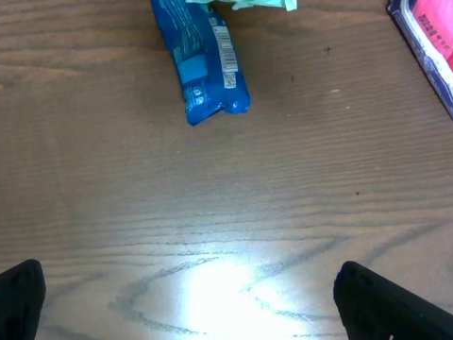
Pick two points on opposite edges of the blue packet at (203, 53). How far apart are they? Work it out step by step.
Real span ≈ 4.6 cm
Opposite edges: (174, 63), (232, 45)
Span in the image = √((232 - 174)² + (63 - 45)²) = 61 px
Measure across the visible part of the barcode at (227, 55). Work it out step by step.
Real span ≈ 3.6 cm
Opposite edges: (220, 26), (231, 72)
Span in the image = √((231 - 220)² + (72 - 26)²) = 47 px
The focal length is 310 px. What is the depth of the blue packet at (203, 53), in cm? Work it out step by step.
Depth = focal length · real span / span in the image = 310 · 4.6 / 61 = 23.4 cm
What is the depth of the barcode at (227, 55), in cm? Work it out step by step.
Depth = focal length · real span / span in the image = 310 · 3.6 / 47 = 23.7 cm
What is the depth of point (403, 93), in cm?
26.1
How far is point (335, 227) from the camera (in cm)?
27.0
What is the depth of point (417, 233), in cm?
26.8
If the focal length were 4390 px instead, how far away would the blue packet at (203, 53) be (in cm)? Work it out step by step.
Depth = focal length · real span / span in the image = 4390 · 4.6 / 61 = 331.0 cm
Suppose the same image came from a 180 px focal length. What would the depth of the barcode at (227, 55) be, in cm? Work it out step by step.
Depth = focal length · real span / span in the image = 180 · 3.6 / 47 = 13.8 cm
